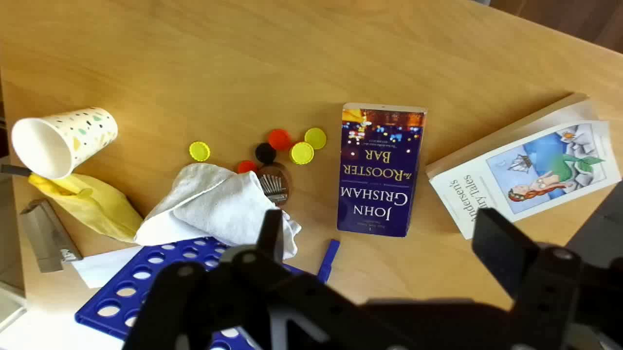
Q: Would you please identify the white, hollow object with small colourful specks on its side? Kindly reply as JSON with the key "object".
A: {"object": "cup"}
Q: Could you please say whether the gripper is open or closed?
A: The gripper is open.
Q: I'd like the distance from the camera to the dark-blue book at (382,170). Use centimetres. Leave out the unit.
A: 49.1
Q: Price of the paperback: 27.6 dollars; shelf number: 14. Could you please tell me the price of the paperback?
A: 27.6 dollars
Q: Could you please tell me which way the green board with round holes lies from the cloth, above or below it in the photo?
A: Below it, but the board is blue.
